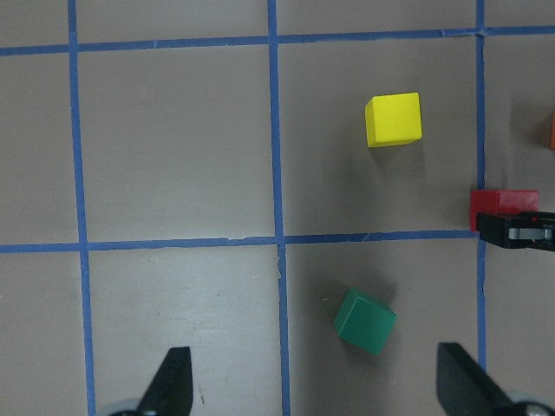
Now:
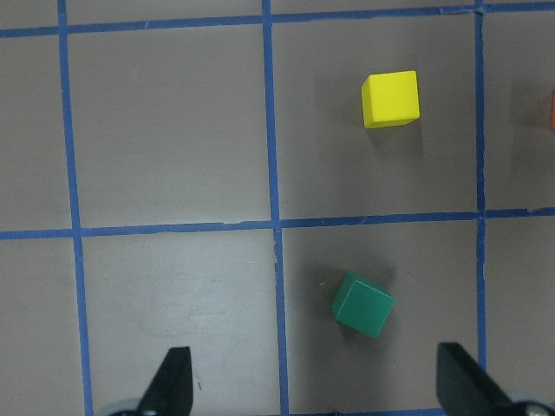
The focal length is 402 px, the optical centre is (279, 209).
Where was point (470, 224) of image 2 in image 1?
[471, 241]
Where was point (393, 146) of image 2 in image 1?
[395, 165]
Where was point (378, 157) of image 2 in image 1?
[381, 175]
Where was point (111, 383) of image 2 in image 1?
[115, 396]
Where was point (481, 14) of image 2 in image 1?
[482, 37]
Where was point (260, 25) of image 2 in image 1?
[266, 45]
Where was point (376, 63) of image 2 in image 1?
[380, 84]
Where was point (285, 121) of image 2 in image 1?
[290, 139]
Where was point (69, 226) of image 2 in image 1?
[76, 240]
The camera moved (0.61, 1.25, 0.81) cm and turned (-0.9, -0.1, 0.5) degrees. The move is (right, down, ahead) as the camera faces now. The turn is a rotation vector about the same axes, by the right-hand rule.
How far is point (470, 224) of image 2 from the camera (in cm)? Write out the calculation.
Match in image 1: (471, 241)
Lens distortion: small
Without the rotation = (471, 241) rotated by (0.9, 0.1, -0.5) degrees = (472, 233)
Shift in y = 233 − 224 = 9 px, too small to triangulate
Depth ≈ 47.6 cm
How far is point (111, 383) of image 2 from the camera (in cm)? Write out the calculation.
Match in image 1: (115, 396)
Lens distortion: small
Without the rotation = (115, 396) rotated by (0.9, 0.1, -0.5) degrees = (119, 390)
Shift in x = 119 − 111 = 8 px, too small to triangulate
Depth ≈ 49.2 cm
